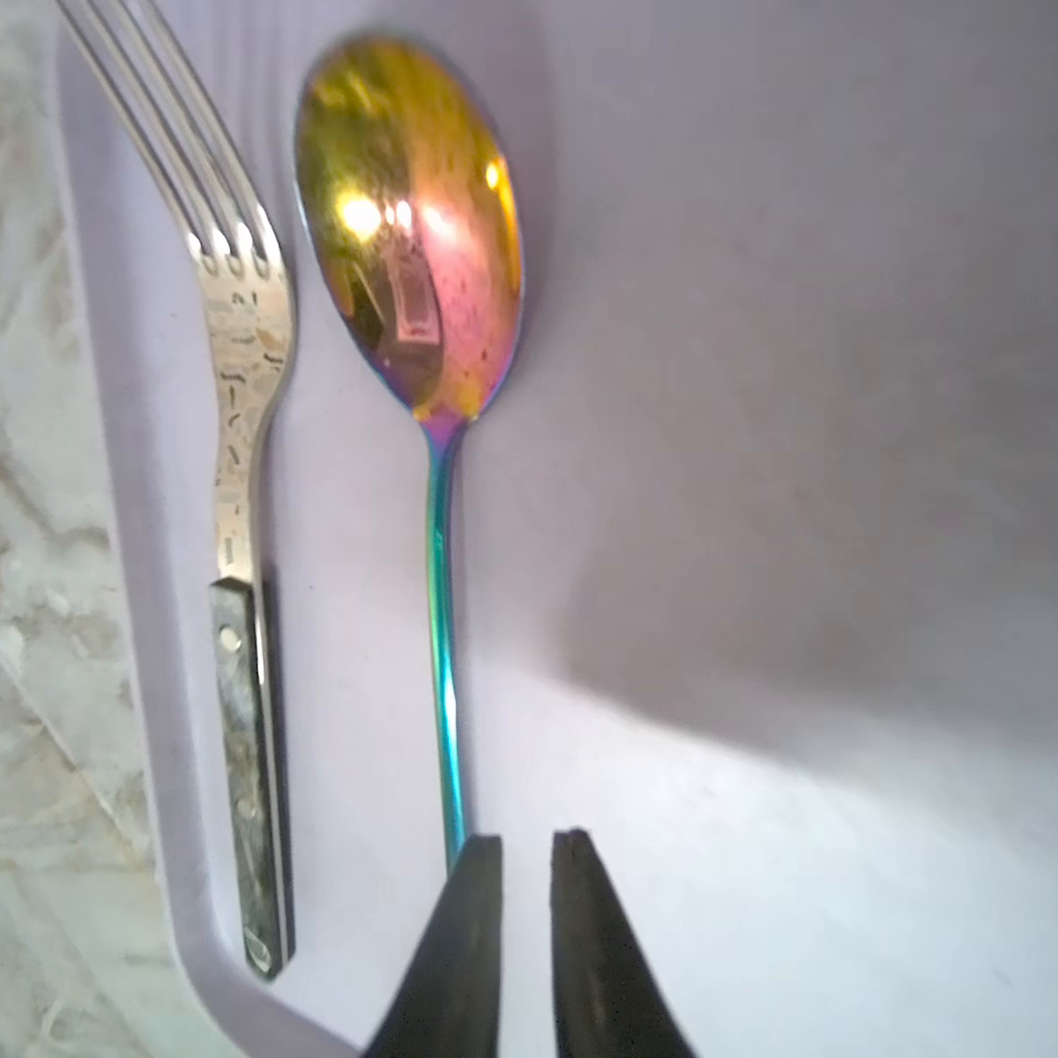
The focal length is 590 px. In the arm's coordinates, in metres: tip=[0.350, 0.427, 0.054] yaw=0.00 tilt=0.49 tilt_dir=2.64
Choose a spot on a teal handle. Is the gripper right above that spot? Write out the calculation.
Teal handle: at (444, 443)
Where the gripper would land: (587, 769)
Offset right in the image: about -0.027 m
Offset up in the image: about 0.060 m
Image right, in the arm's axes = (cos(yaw), sin(yaw)) = (cos(0.00), sin(0.00)) = (1.000, 0.000)
Image up, in the arm's axes = (-sin(yaw), cos(yaw)) = (0.000, 1.000)
Move = offset right * image right + offset up * image up = -0.027 * (1.000, 0.000) + 0.060 * (0.000, 1.000) = (-0.027, 0.060) m
New position = tip + move = (0.350, 0.427) + (-0.027, 0.060) = (0.323, 0.487) m
Distance to move = sqrt((-0.027)^2 + 0.060^2) = 0.066 m
Lined up (within 0.02 m)? 0.066 >= 0.02, so no
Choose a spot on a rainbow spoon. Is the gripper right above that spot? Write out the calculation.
Rainbow spoon: at (403, 178)
Where the gripper would land: (587, 769)
Offset right in the image: about -0.022 m
Offset up in the image: about 0.096 m
Image right, in the arm's axes = (cos(yaw), sin(yaw)) = (cos(0.00), sin(0.00)) = (1.000, 0.000)
Image up, in the arm's axes = (-sin(yaw), cos(yaw)) = (0.000, 1.000)
Move = offset right * image right + offset up * image up = -0.022 * (1.000, 0.000) + 0.096 * (0.000, 1.000) = (-0.022, 0.096) m
New position = tip + move = (0.350, 0.427) + (-0.022, 0.096) = (0.328, 0.523) m
Distance to move = sqrt((-0.022)^2 + 0.096^2) = 0.098 m
Lined up (within 0.02 m)? 0.098 >= 0.02, so no
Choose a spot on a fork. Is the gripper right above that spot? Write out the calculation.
Fork: at (138, 60)
Where the gripper would land: (587, 769)
Offset right in the image: about -0.097 m
Offset up in the image: about 0.129 m
Image right, in the arm's axes = (cos(yaw), sin(yaw)) = (cos(0.00), sin(0.00)) = (1.000, 0.000)
Image up, in the arm's axes = (-sin(yaw), cos(yaw)) = (0.000, 1.000)
Move = offset right * image right + offset up * image up = -0.097 * (1.000, 0.000) + 0.129 * (0.000, 1.000) = (-0.097, 0.129) m
New position = tip + move = (0.350, 0.427) + (-0.097, 0.129) = (0.253, 0.556) m
Distance to move = sqrt((-0.097)^2 + 0.129^2) = 0.161 m
Lined up (within 0.02 m)? 0.161 >= 0.02, so no
